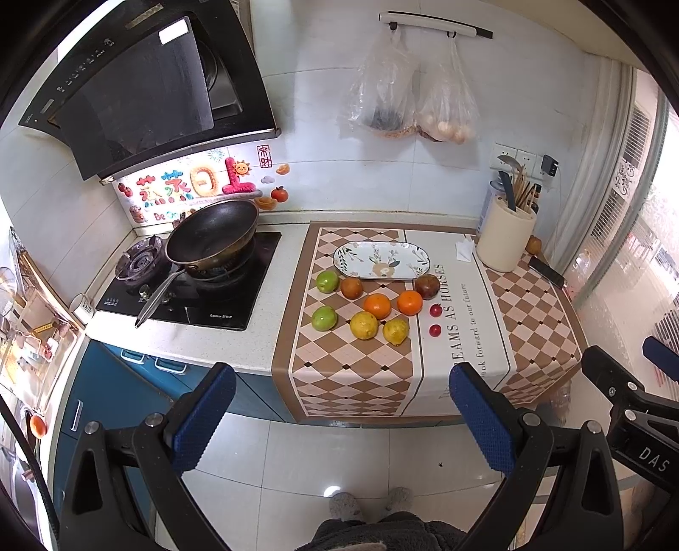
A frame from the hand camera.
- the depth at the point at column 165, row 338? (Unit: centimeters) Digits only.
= 59.7
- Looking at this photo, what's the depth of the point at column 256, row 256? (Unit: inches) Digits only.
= 31.4
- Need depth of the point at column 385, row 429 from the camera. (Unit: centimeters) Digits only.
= 112.4
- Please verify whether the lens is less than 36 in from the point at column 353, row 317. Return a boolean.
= true
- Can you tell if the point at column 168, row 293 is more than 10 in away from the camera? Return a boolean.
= true
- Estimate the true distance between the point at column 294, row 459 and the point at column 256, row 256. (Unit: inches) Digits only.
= 37.3
